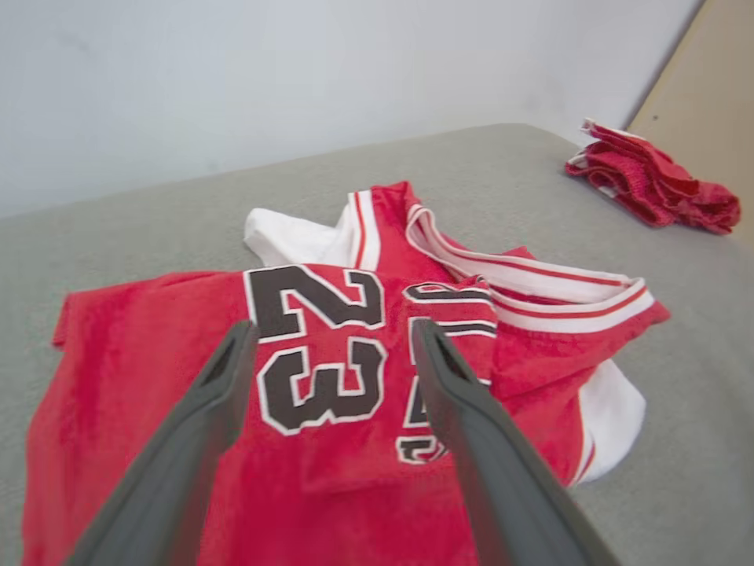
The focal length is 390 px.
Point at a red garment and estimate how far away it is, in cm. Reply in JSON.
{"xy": [627, 167], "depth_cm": 40.3}
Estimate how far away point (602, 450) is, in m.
0.20
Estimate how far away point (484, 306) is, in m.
0.21
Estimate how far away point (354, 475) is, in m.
0.17
